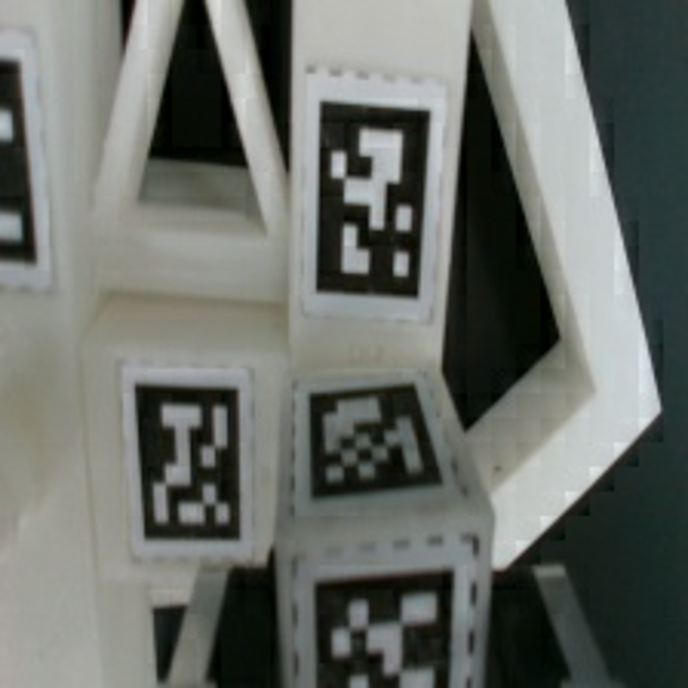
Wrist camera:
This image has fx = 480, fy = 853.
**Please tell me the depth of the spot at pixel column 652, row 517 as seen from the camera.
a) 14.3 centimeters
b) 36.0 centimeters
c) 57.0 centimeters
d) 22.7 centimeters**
d

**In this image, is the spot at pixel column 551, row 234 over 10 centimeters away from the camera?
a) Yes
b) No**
a

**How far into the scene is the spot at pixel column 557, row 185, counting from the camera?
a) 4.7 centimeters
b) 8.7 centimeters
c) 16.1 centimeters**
c

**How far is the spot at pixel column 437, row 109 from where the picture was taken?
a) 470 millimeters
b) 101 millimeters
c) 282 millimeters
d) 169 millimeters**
b

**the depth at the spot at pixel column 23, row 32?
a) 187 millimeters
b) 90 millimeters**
b

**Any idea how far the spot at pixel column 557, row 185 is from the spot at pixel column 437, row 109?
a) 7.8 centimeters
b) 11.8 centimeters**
a

